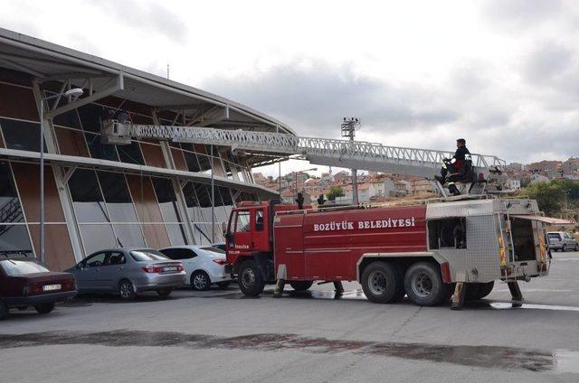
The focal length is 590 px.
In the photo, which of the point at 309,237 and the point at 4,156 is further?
the point at 4,156

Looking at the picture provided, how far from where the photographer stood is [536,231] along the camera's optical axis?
13.7m

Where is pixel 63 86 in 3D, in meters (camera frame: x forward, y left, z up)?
(23.33, 8.92, 4.17)

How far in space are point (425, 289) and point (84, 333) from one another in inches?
293

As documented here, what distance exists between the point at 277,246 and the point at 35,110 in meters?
12.5

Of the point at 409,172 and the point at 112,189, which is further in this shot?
the point at 409,172

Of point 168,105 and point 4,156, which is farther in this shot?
point 168,105

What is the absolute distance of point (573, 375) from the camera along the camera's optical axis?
661 centimetres

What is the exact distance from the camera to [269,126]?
3788cm

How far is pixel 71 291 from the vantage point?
46.7ft

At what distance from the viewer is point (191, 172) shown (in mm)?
28875

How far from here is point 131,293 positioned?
1680cm

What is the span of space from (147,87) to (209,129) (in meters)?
4.69

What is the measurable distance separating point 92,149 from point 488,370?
71.2 ft

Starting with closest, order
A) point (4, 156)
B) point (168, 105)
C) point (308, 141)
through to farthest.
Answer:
point (4, 156)
point (168, 105)
point (308, 141)

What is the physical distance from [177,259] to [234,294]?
10.5 ft

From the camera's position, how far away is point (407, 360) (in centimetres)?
762

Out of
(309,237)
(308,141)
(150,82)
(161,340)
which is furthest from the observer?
(308,141)

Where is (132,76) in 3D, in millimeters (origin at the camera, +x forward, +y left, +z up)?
(24094, 6407, 4709)

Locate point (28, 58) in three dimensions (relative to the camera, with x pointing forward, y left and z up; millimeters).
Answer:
(21266, 9404, 4808)

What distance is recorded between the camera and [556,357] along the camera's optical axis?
7.64m

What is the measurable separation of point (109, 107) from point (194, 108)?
5441 mm

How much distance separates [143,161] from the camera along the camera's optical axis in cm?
2788
